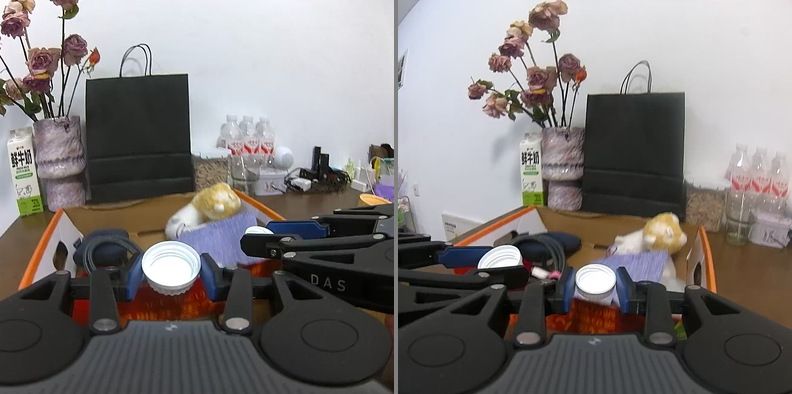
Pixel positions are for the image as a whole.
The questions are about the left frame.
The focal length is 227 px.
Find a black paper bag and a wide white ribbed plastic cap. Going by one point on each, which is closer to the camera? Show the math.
Black paper bag: at (138, 137), depth ≈ 52.6 cm
Wide white ribbed plastic cap: at (171, 267), depth ≈ 14.6 cm
Depths: 14.6 < 52.6
Closer to the camera: wide white ribbed plastic cap
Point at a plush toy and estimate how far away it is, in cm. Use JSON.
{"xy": [215, 202], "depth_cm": 33.3}
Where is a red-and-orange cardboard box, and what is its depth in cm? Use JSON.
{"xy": [41, 251], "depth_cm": 23.6}
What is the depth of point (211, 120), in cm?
66.1
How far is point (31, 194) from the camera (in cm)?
52.3
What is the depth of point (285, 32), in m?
0.594
